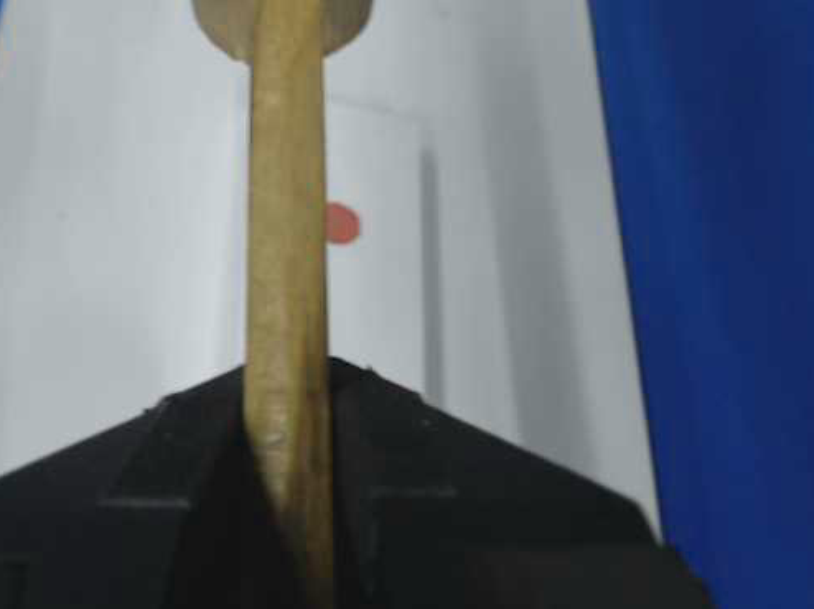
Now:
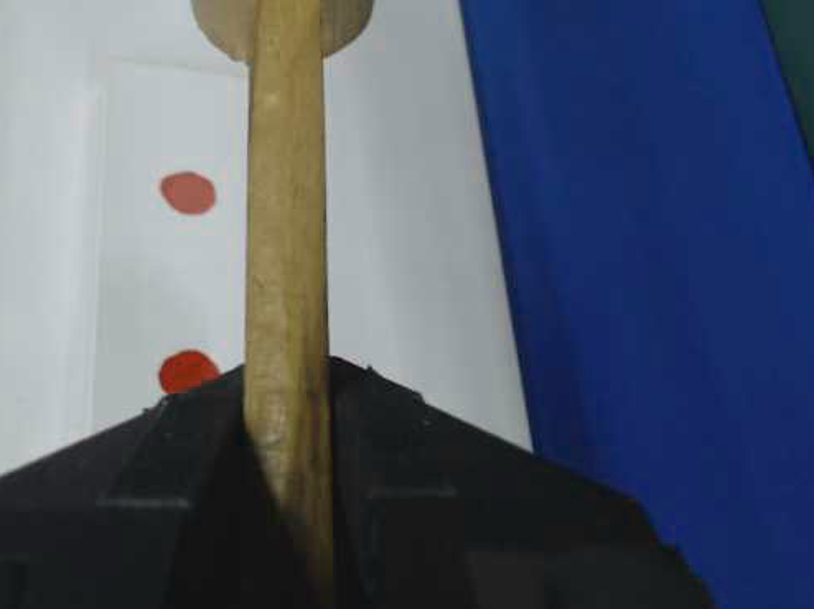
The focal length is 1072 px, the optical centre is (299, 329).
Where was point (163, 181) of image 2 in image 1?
hidden
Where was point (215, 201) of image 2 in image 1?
[359, 231]
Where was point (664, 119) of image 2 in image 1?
[790, 173]
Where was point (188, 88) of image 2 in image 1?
[332, 112]
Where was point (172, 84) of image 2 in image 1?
hidden
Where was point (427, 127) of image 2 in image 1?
[557, 165]
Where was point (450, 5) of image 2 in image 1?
[583, 46]
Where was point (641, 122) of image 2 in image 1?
[767, 175]
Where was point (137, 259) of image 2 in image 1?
hidden
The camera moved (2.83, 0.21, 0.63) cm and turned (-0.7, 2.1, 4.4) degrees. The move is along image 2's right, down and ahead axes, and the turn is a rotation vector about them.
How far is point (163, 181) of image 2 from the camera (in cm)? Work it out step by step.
Same point in image 1: hidden, so can't triangulate
Depth by eye ~ 32.7 cm
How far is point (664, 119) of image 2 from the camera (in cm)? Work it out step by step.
Same point in image 1: (790, 173)
Lens distortion: small
Without the rotation = (790, 173) rotated by (0.7, -2.1, -4.4) degrees = (731, 127)
Parallax in x = 731 - 664 = 67 px
Pixels from centre = 731 - 299 = 432 px
Depth = (focal length * move right - pixels from centre * move ahead) / parallax = (1072 * 2.83 - 432 * 0.63) / 67 = (3033.76 - 272.16) / 67 = 2761.6 / 67 = 41.2 cm
